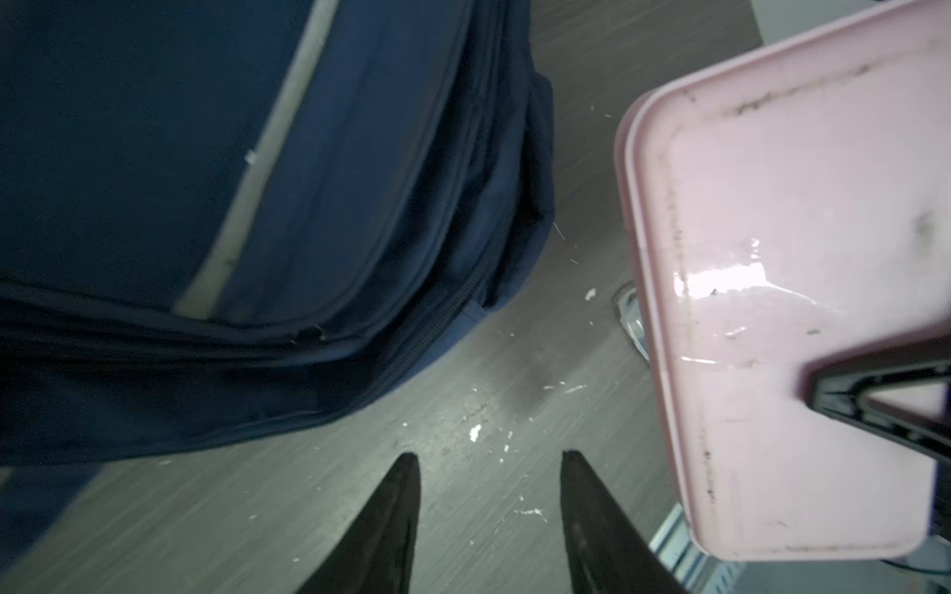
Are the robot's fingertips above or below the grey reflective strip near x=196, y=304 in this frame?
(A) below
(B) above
(A) below
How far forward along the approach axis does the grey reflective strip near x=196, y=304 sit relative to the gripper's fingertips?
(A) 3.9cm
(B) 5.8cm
(A) 3.9cm
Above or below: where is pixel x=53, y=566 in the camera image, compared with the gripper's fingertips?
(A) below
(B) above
(A) below
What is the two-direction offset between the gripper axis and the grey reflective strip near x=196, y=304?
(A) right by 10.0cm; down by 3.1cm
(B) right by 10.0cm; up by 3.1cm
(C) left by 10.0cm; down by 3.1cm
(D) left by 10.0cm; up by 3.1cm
(D) left by 10.0cm; up by 3.1cm
